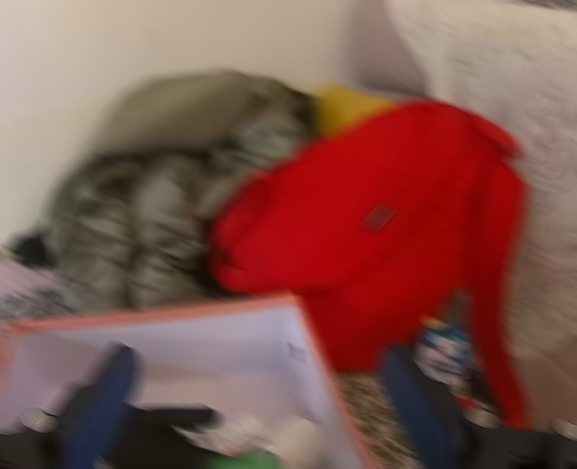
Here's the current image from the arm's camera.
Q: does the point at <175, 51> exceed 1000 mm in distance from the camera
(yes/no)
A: no
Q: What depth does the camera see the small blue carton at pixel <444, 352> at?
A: approx. 441 mm
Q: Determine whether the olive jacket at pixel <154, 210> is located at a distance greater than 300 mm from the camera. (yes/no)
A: yes
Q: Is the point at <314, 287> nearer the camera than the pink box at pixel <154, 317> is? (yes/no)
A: no
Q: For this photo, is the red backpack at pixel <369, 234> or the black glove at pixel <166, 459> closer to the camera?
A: the black glove
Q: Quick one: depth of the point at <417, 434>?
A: approx. 76 mm
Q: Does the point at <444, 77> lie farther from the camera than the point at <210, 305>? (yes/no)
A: yes
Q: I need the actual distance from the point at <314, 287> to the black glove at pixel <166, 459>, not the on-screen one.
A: approx. 276 mm
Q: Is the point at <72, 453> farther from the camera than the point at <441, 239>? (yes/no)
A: no
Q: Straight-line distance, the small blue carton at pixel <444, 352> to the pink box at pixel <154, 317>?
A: approx. 390 mm
